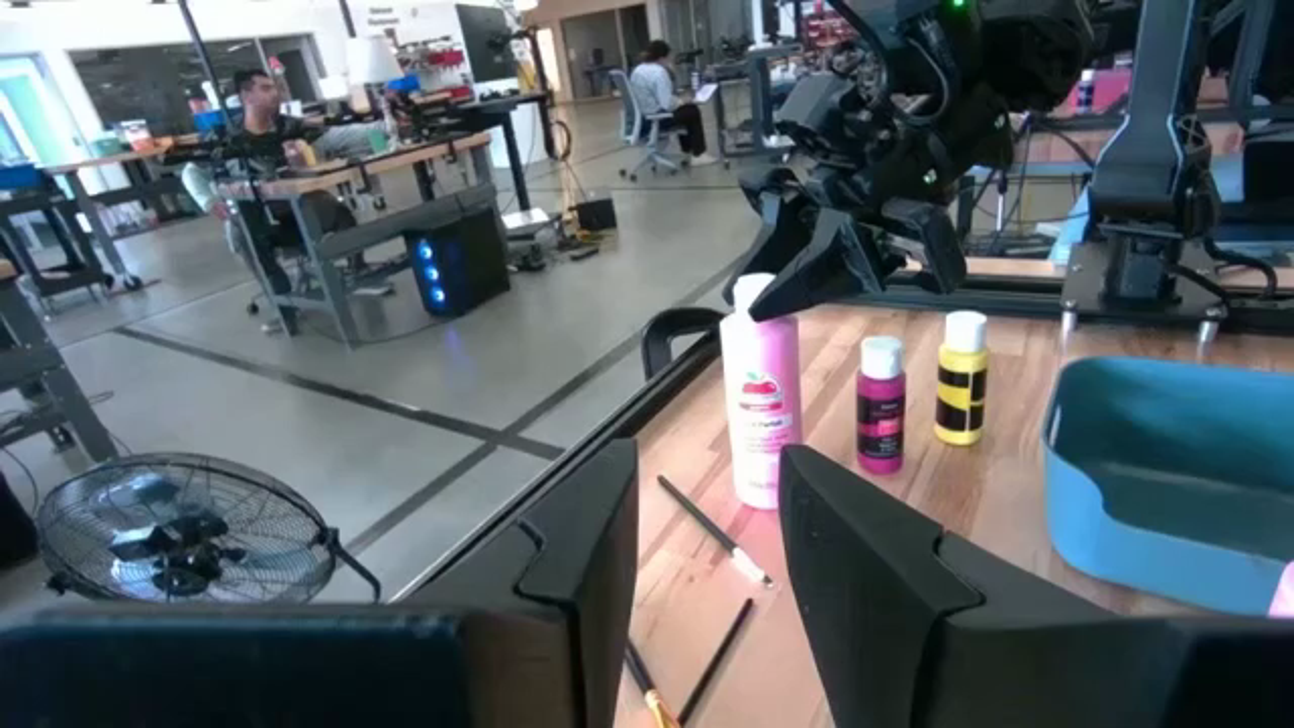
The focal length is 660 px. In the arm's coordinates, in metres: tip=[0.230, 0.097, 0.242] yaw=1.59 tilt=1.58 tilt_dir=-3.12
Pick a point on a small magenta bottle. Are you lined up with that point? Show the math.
Small magenta bottle: at (882, 383)
Where the gripper would land if it went straight down: below the image
Offset right in the image ≈ 0.133 m
Offset up in the image ≈ 0.323 m
Image right, in the arm's axes = (cos(yaw), sin(yaw)) = (cos(1.59), sin(1.59)) = (-0.019, 1.000)
Image up, in the arm's axes = (-sin(yaw), cos(yaw)) = (-1.000, -0.019)
Move = offset right * image right + offset up * image up = 0.133 * (-0.019, 1.000) + 0.323 * (-1.000, -0.019) = (-0.326, 0.127) m
Target = tip + move = (0.230, 0.097) + (-0.326, 0.127) = (-0.096, 0.224) m
Length of the move = sqrt((-0.326)^2 + 0.127^2) = 0.350 m
Lined up (within 0.02 m)? 0.350 >= 0.02, so no
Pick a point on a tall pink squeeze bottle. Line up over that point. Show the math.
Tall pink squeeze bottle: at (761, 344)
Where the gripper would land if it went straight down: below the image
Offset right in the image ≈ 0.048 m
Offset up in the image ≈ 0.291 m
Image right, in the arm's axes = (cos(yaw), sin(yaw)) = (cos(1.59), sin(1.59)) = (-0.019, 1.000)
Image up, in the arm's axes = (-sin(yaw), cos(yaw)) = (-1.000, -0.019)
Move = offset right * image right + offset up * image up = 0.048 * (-0.019, 1.000) + 0.291 * (-1.000, -0.019) = (-0.292, 0.042) m
Target = tip + move = (0.230, 0.097) + (-0.292, 0.042) = (-0.062, 0.139) m
Length of the move = sqrt((-0.292)^2 + 0.042^2) = 0.295 m
Lined up already (within 0.02 m)? 0.295 >= 0.02, so no
